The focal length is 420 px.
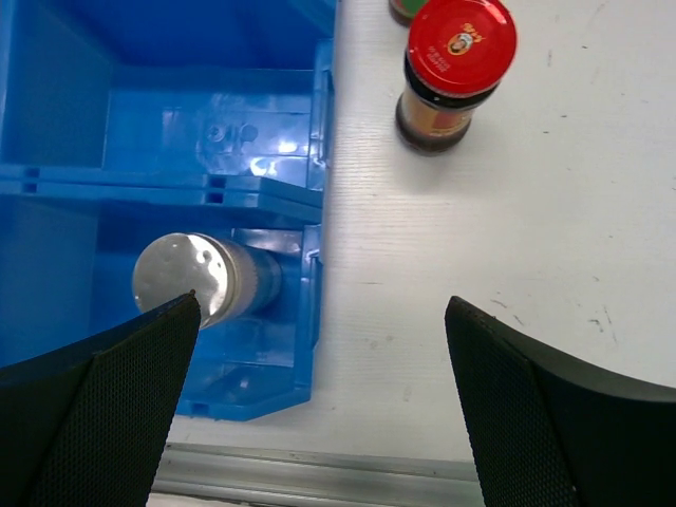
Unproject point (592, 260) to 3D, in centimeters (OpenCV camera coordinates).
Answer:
(22.7, 0.1, 36.7)

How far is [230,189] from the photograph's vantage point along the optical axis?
0.278 m

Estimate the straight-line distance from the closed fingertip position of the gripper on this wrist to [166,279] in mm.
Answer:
124

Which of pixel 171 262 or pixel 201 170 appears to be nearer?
pixel 171 262

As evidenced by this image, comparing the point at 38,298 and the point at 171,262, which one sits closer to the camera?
the point at 171,262

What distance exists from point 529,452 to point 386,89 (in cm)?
36.3

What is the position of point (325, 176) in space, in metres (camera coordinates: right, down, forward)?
(-0.010, -0.067, 0.334)

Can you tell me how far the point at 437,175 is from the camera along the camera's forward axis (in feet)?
1.248

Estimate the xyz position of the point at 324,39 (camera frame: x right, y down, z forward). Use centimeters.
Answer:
(-1.1, -18.0, 33.5)

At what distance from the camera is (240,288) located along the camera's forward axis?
0.831 ft

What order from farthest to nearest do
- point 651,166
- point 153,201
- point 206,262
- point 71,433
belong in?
point 651,166, point 153,201, point 206,262, point 71,433

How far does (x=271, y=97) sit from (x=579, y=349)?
0.363 m

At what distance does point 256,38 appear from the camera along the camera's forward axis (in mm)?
343

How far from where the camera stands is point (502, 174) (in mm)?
376

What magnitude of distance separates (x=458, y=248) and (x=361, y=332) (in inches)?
4.58

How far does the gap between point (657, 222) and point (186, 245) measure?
1.292 feet

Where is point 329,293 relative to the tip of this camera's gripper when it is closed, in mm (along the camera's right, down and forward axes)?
(-2, 14, 233)

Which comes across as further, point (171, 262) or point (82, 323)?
point (82, 323)

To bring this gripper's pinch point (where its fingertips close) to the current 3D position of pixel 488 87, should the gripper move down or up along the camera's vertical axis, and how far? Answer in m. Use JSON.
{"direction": "up", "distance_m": 0.121}

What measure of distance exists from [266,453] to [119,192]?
0.259 metres

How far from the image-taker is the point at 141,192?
0.281 metres

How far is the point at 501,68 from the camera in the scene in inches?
9.76

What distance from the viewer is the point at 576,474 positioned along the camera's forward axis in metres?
0.069

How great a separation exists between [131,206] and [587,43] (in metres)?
0.422

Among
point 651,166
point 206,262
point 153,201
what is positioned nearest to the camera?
point 206,262

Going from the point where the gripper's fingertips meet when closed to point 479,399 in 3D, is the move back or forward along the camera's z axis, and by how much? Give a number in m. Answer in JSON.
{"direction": "back", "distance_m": 0.034}

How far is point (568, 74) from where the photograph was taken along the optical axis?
14.83 inches
